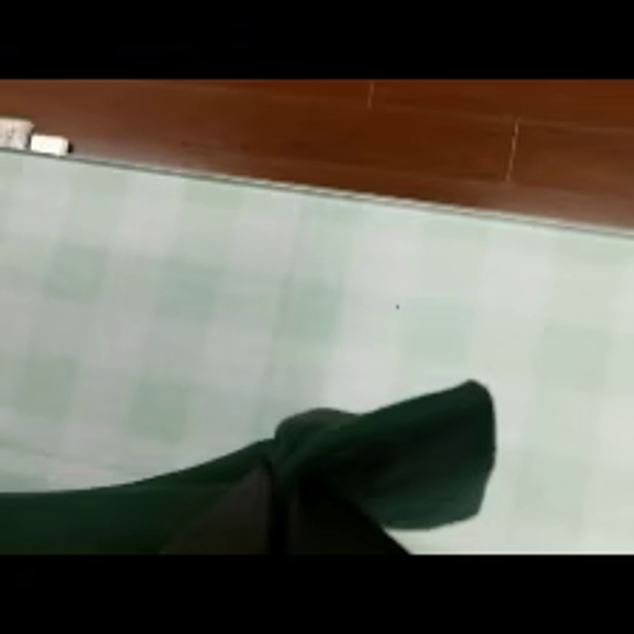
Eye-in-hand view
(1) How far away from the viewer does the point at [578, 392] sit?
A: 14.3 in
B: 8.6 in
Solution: A
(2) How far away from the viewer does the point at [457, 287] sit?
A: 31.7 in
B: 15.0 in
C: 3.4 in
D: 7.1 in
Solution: B
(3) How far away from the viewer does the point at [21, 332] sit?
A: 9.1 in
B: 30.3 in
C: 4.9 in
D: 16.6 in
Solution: D
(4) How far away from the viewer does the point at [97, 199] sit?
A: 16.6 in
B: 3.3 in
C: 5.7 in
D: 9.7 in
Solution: A
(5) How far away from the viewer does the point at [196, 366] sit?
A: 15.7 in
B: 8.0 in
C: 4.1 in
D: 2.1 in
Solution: A
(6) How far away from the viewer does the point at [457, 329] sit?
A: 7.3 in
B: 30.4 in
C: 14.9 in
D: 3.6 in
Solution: C
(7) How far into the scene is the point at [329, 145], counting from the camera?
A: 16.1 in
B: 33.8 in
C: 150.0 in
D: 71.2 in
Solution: A
